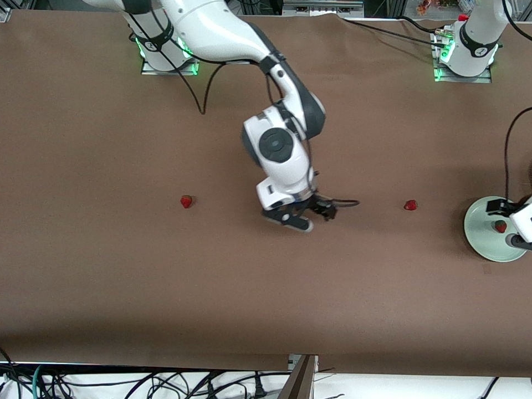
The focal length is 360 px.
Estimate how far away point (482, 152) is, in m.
1.162
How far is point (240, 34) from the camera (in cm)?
68.2
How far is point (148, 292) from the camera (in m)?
1.020
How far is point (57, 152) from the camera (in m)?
1.160
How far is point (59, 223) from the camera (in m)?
1.084
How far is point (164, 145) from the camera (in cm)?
116.6
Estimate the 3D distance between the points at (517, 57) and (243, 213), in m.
1.101
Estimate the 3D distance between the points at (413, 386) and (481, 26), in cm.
103.5
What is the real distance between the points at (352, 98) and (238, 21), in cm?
60.4
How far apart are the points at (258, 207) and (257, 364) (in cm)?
43.9
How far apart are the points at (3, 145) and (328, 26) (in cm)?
115.7
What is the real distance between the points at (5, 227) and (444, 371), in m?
1.328
